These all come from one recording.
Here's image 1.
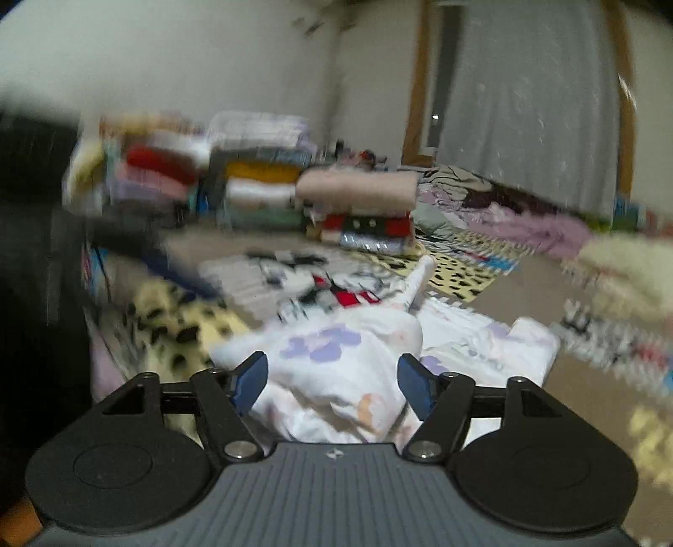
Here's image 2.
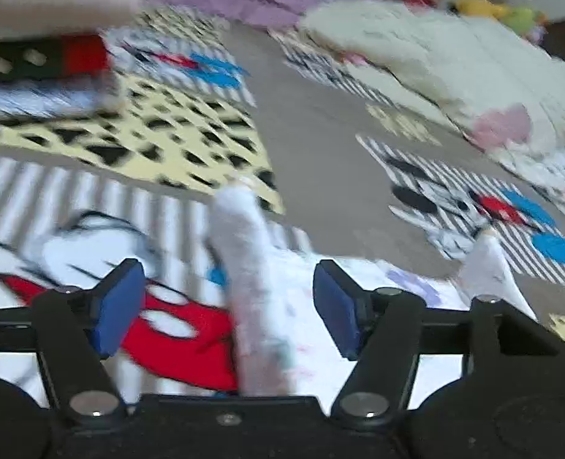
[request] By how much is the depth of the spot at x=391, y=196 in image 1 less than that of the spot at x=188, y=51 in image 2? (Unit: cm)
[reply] 18.0 centimetres.
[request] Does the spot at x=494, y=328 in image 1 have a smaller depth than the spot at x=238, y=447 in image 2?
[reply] No.
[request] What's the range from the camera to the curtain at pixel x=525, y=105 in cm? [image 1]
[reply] 134.1 centimetres.
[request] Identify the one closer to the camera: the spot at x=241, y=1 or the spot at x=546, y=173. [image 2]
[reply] The spot at x=546, y=173.
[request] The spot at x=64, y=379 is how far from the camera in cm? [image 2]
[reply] 6.5 centimetres.
